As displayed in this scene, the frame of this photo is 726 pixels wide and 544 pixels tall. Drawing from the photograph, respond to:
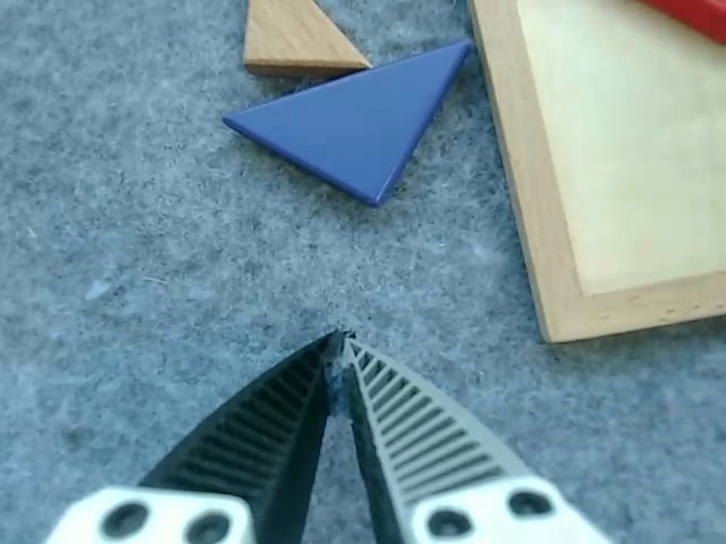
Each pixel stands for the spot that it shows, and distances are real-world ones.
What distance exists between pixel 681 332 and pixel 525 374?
0.125ft

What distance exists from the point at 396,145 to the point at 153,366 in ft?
0.284

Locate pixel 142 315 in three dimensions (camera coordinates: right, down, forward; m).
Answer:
(-0.060, 0.012, 0.139)

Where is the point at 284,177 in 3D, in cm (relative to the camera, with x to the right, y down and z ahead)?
(-2.1, -2.5, 13.8)

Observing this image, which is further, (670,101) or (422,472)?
(670,101)

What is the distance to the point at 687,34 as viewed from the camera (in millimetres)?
125

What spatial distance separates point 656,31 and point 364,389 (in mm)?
112

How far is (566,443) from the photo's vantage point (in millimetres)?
126

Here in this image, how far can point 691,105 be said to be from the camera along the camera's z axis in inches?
4.89

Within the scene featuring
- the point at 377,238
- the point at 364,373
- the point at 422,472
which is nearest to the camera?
the point at 422,472

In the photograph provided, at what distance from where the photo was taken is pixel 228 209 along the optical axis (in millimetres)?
139

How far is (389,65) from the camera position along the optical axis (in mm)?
127

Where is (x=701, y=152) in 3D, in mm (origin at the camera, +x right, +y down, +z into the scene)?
(82, -29, 124)

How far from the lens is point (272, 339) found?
135 millimetres

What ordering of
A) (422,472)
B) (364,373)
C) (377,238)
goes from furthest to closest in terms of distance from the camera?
(377,238), (364,373), (422,472)

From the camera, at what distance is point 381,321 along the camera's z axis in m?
0.133

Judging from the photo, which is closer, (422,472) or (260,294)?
(422,472)

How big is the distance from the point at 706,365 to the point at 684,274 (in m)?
0.022

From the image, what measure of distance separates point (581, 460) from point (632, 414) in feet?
0.055

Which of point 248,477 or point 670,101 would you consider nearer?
point 248,477

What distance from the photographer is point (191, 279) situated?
0.455 feet

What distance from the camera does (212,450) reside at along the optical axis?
90mm

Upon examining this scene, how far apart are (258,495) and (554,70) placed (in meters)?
0.117
